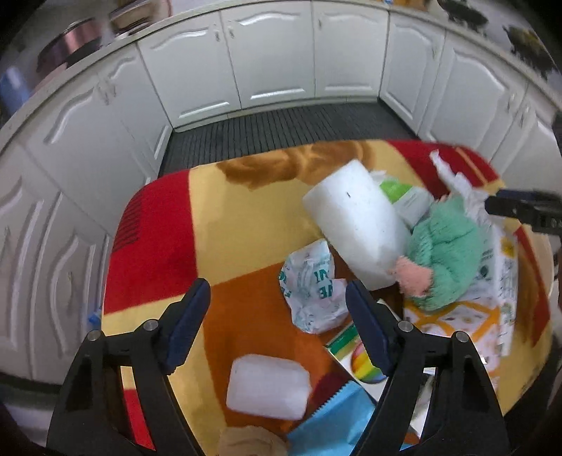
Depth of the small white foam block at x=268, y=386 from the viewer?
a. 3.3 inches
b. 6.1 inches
a
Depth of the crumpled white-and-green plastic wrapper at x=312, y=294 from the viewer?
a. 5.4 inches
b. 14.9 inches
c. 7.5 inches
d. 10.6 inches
a
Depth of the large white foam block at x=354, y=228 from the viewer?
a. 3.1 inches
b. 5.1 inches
b
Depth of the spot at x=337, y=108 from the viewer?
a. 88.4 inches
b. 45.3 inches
b
